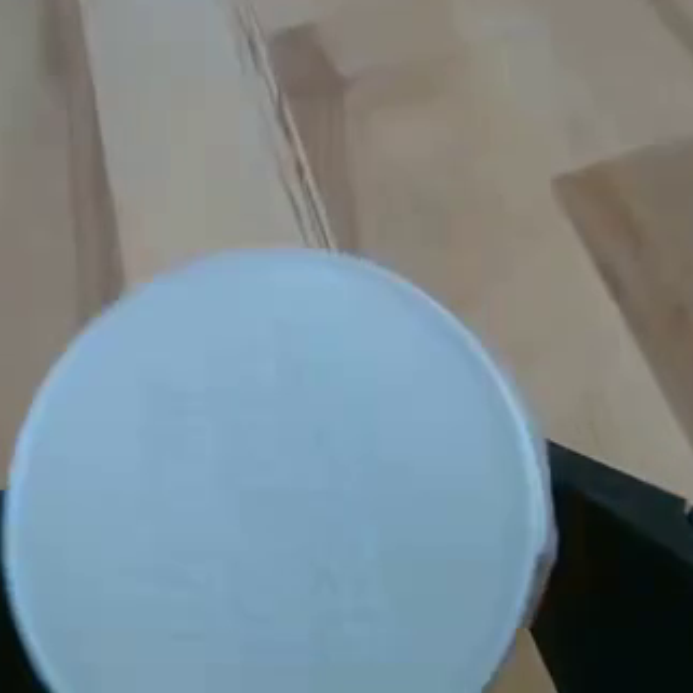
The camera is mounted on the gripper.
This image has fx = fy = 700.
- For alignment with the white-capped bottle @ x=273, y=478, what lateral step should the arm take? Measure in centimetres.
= 0.9 to the left
